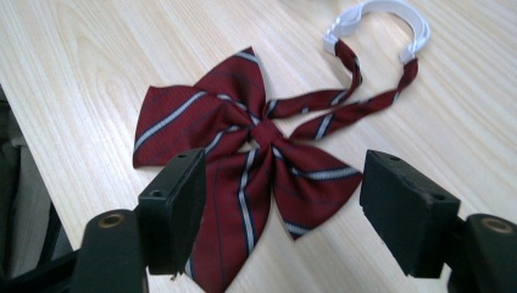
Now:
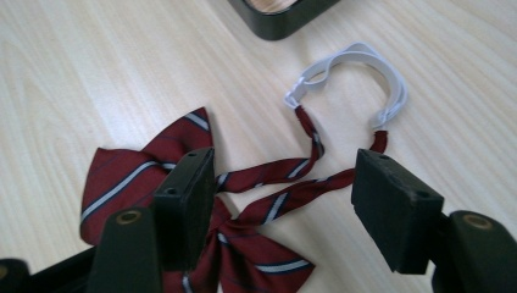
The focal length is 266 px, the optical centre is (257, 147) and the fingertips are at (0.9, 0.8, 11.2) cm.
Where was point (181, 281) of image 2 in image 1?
[236, 197]
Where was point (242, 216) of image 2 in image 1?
[293, 135]
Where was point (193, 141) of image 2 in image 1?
[244, 74]
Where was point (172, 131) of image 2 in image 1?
[222, 68]
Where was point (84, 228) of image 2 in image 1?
[136, 158]
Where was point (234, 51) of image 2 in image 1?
[273, 6]
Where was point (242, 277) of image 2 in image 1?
[295, 188]
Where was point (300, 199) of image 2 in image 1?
[345, 119]
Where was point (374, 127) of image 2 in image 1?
[401, 62]
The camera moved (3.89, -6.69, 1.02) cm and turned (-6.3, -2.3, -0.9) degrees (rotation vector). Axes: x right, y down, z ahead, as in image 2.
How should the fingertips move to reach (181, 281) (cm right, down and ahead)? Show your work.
Same point in image 1: (236, 197)
Lens distortion: small
Corrected for the turn = (236, 197) rotated by (6.3, 2.3, 0.9) degrees = (246, 167)
Shift in y = 167 − 281 = -114 px
Pixels from centre = 167 − 147 = 20 px
Depth = (focal length × move down − pixels from centre × move ahead) / shift = (266 × (-6.69) − 20 × 1.02) / (-114) = (-1779.54 − 20.4) / (-114) = -1799.94 / (-114) = 15.8 cm
Right of the camera = (x − centre x) × depth / focal length = (181 − 257) × 15.8 / 266 = -4.5 cm
Down from the camera = (y − centre y) × depth / focal length = (281 − 147) × 15.8 / 266 = 8.0 cm
Offset = (right, down, depth) − fingertips = (-4.5, 8.0, 15.8) − (0.9, 0.8, 11.2) = (-5.4, 7.2, 4.6) cm
Between the fingers? no
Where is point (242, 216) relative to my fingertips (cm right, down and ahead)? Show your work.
Same point in image 1: (293, 135)
Lens distortion: small
Corrected for the turn = (293, 135) rotated by (6.3, 2.3, 0.9) degrees = (305, 106)
Shift in y = 106 − 216 = -110 px
Pixels from centre = 106 − 147 = -41 px
Depth = (focal length × move down − pixels from centre × move ahead) / shift = (266 × (-6.69) − (-41) × 1.02) / (-110) = (-1779.54 − (-41.82)) / (-110) = -1737.72 / (-110) = 15.8 cm
Right of the camera = (x − centre x) × depth / focal length = (242 − 257) × 15.8 / 266 = -0.9 cm
Down from the camera = (y − centre y) × depth / focal length = (216 − 147) × 15.8 / 266 = 4.1 cm
Offset = (right, down, depth) − fingertips = (-0.9, 4.1, 15.8) − (0.9, 0.8, 11.2) = (-1.8, 3.3, 4.6) cm
Between the fingers? no
